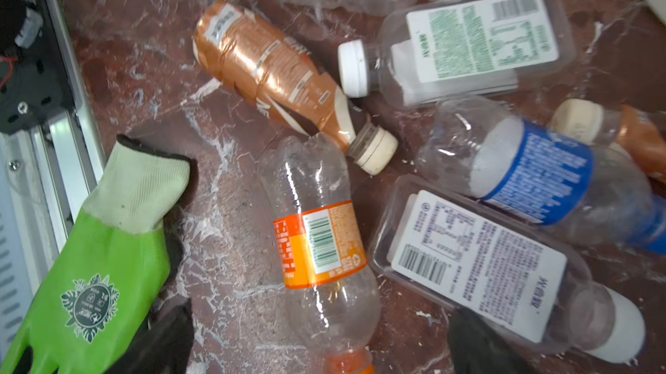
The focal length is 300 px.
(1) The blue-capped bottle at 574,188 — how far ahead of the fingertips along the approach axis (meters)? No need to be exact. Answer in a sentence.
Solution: Along the gripper's pointing direction, the blue-capped bottle at 574,188 lies ahead of the fingertips by 0.08 meters.
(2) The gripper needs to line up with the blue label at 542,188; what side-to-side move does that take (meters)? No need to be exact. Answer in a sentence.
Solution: The left/right displacement of the blue label at 542,188 relative to the tool tip is 0.13 meters to the right.
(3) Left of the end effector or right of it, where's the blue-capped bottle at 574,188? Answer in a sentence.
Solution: The lateral correction needed for the blue-capped bottle at 574,188 is to the right.
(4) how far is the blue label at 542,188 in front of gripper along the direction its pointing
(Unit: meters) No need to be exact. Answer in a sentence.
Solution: The along-axis distance from the fingertips to the blue label at 542,188 works out to 0.08 meters.
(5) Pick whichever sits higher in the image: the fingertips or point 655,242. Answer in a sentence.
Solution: Point 655,242 is higher in the image.
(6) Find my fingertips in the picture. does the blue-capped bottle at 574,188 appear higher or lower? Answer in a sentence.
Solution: In the picture, the blue-capped bottle at 574,188 appears higher than the fingertips.
